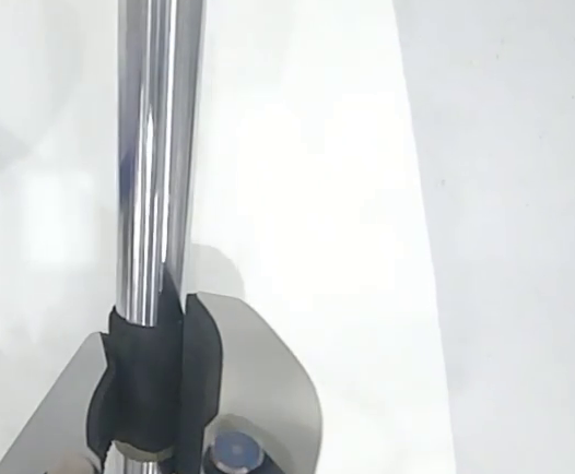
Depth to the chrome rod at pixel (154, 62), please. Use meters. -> Maybe 0.093 m.
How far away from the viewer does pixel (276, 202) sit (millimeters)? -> Approximately 145 mm.
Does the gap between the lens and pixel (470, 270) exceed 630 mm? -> yes
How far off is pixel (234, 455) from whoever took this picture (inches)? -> It's roughly 3.1 in from the lens.
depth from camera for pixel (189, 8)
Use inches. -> I'd say 3.7 in.
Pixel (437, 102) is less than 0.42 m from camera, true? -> no
